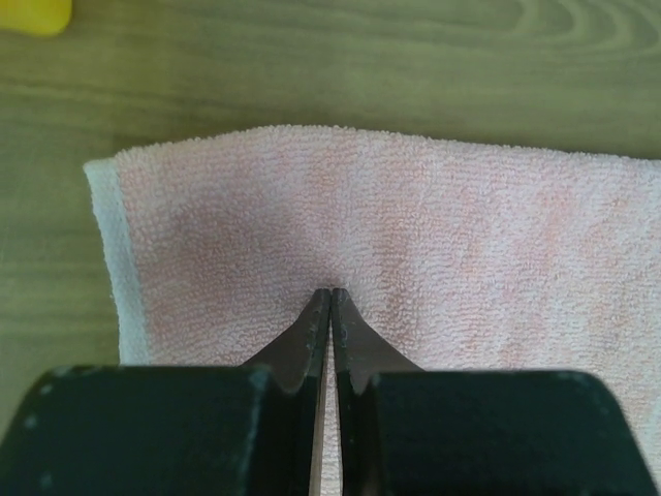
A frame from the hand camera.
**What's the range from the camera to the spot at pixel (400, 398), in centimeters? Reply in plain English.**
Roughly 3.3 cm from the viewpoint.

**Please identify which of the spot at pixel (212, 27) and the spot at pixel (512, 164) is nearest the camera. Reply in plain English.**
The spot at pixel (212, 27) is nearer.

**how far the spot at pixel (270, 339) from the spot at pixel (212, 27)
Report lengths in centimeters. Reply in plain English.**
The distance is about 10.8 cm.

**Tell me how far into the scene the spot at pixel (206, 55) sits, measured from the camera. Report lengths in centimeters. Reply in plain English.**
Estimated at 13.3 cm.

**How far from the camera would you say the spot at pixel (270, 339) is, in centimeters? Reply in plain English.**
14.5 cm or so.

